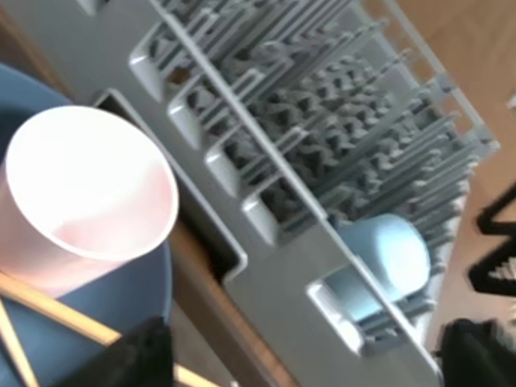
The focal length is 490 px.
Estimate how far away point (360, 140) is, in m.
0.58
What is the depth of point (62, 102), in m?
0.27
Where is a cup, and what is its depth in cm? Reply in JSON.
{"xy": [81, 206], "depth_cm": 24.2}
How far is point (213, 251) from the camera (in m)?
0.35
